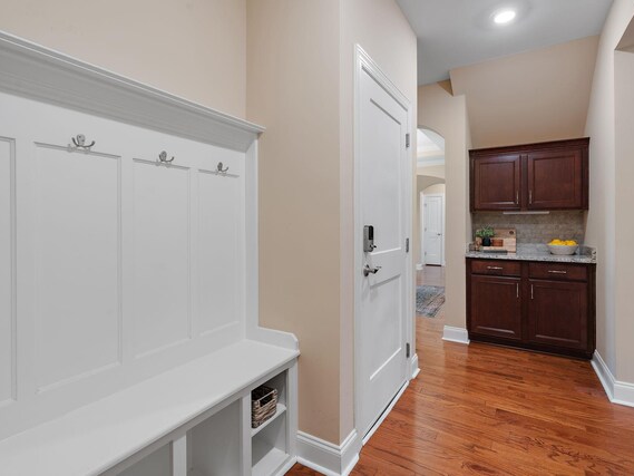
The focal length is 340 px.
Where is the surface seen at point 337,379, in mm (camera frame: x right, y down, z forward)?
(98, 692, 1679)

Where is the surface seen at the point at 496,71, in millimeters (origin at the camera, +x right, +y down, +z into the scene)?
(1690, -1563, 3223)

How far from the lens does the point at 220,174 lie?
180 cm

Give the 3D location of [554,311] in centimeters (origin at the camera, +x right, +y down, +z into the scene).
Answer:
(216, 67, 311)

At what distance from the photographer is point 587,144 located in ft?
10.5

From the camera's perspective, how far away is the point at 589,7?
7.94 ft

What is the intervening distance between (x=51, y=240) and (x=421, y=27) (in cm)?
278

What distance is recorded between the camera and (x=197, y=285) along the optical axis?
5.55 ft

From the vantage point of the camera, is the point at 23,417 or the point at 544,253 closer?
the point at 23,417

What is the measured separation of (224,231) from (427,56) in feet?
8.33

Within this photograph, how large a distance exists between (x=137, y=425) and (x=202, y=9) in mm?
1851

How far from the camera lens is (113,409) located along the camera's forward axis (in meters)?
1.26

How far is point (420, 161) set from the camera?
773cm

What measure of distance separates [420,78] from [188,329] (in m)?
3.28

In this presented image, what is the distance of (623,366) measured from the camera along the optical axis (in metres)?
2.34

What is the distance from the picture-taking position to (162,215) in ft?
5.02

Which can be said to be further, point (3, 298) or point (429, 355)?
point (429, 355)

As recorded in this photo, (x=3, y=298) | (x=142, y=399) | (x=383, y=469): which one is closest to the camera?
(x=3, y=298)

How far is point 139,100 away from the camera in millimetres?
1366

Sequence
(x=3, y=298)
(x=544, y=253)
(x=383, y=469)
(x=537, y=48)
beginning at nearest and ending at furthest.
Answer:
1. (x=3, y=298)
2. (x=383, y=469)
3. (x=537, y=48)
4. (x=544, y=253)

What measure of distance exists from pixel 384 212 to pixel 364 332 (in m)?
0.77

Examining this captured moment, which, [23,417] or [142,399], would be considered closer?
[23,417]

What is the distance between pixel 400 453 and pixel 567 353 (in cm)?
223
